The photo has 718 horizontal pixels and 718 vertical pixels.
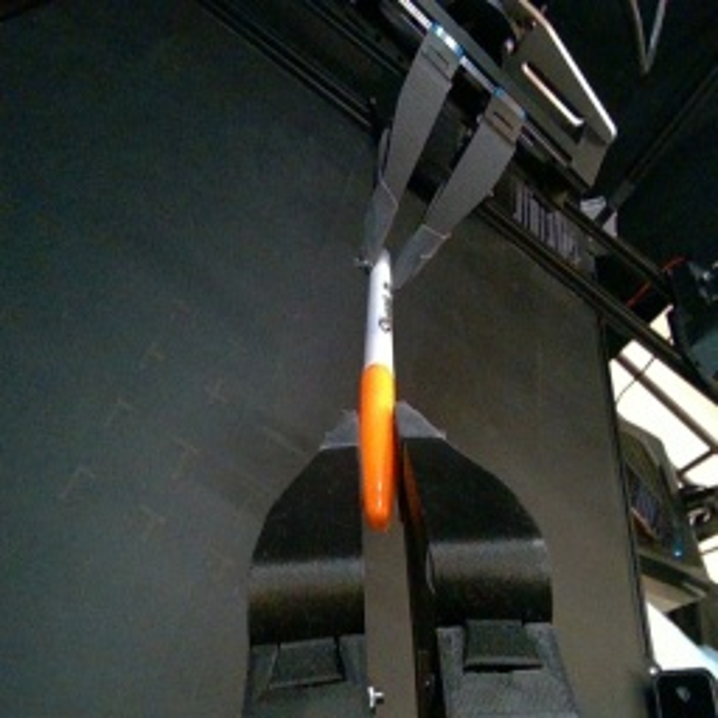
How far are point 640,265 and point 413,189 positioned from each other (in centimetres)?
48.8

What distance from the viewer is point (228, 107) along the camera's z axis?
510 millimetres

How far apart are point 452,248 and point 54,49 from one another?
1.538 ft

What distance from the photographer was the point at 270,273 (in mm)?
425

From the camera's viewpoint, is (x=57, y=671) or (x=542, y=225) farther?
(x=542, y=225)

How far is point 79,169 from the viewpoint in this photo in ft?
1.257

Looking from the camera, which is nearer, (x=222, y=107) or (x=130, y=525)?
(x=130, y=525)

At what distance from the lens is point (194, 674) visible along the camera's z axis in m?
0.260

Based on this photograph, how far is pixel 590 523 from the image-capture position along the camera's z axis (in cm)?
46.2

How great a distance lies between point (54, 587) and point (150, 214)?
0.246 m

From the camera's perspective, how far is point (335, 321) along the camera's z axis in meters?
0.433

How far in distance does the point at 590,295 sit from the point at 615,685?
43.4 centimetres

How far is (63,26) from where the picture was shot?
452 millimetres

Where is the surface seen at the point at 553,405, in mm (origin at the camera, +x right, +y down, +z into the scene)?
(235, 37, 524)

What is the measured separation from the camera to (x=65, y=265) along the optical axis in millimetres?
339

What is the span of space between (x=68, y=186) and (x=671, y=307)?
3.046ft

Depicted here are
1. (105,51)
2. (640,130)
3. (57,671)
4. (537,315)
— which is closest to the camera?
(57,671)

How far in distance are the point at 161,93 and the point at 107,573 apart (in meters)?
0.381

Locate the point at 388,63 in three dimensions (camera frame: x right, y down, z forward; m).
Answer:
(0.052, -0.383, 0.742)

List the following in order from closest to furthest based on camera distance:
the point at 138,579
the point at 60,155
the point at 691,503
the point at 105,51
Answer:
the point at 138,579, the point at 60,155, the point at 105,51, the point at 691,503

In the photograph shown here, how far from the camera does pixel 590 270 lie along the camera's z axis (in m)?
0.755

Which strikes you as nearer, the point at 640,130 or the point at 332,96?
the point at 332,96

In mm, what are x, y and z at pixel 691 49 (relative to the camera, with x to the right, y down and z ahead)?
(490, -347, 639)
